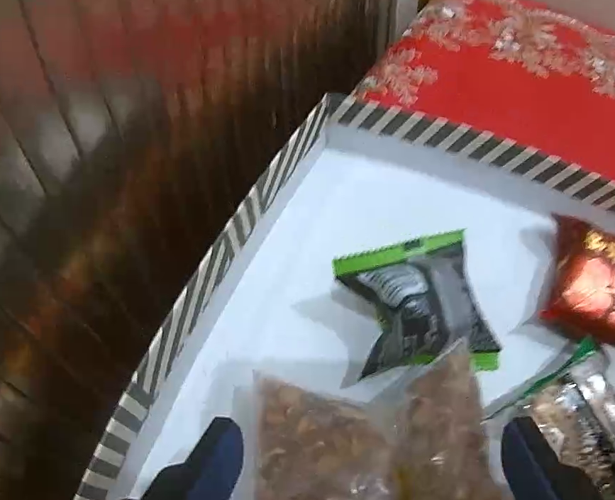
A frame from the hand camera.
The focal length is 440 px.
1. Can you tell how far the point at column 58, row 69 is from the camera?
about 132 millimetres
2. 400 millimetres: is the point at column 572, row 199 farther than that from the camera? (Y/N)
N
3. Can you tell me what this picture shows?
A gripper reaches over a white tray with a striped rim that holds several small packets and clear bags of brownish contents, beside a shiny ribbed surface and a floral cloth.
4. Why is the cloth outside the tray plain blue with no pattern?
It's actually red with a pale floral pattern.
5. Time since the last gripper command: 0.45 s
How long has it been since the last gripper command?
0.45 s
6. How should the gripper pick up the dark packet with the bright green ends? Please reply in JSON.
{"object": "dark packet with green ends", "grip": "close gently around the middle", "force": "light, to avoid crushing or bursting it", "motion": "lift straight up, clear of the nearby bags"}
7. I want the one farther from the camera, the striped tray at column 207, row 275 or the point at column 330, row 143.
the point at column 330, row 143
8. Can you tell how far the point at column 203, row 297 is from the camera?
about 169 millimetres
